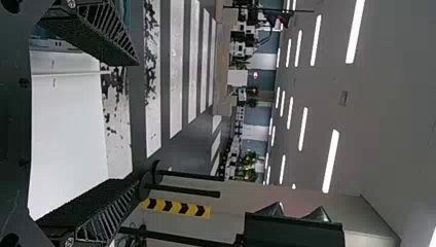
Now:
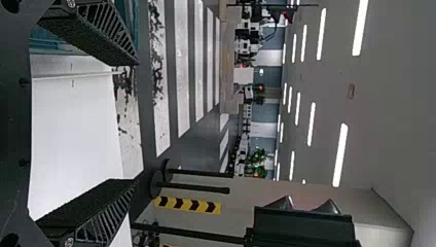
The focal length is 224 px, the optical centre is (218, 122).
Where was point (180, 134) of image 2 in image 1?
[172, 135]
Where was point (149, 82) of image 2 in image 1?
[142, 81]
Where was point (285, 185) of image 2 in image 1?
[275, 190]
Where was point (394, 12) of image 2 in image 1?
[388, 23]
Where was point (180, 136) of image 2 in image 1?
[171, 137]
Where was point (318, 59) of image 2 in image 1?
[311, 64]
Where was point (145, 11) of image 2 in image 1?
[140, 9]
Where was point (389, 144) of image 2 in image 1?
[379, 152]
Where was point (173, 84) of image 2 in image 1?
[166, 84]
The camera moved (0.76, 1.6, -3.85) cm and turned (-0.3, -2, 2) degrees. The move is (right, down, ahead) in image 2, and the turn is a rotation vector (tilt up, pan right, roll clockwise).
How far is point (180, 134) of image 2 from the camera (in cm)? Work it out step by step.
In image 1: (172, 135)
Lens distortion: small
Corrected for the turn = (172, 135) rotated by (0.3, 2, -2) degrees = (181, 135)
Parallax in x = 181 - 180 = 1 px, too small to triangulate
Estimated depth ≈ 345.5 cm
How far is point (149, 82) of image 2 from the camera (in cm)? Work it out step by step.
In image 1: (142, 81)
Lens distortion: small
Corrected for the turn = (142, 81) rotated by (0.3, 2, -2) degrees = (149, 83)
Parallax in y = 83 - 82 = 1 px, too small to triangulate
Estimated depth ≈ 238.2 cm
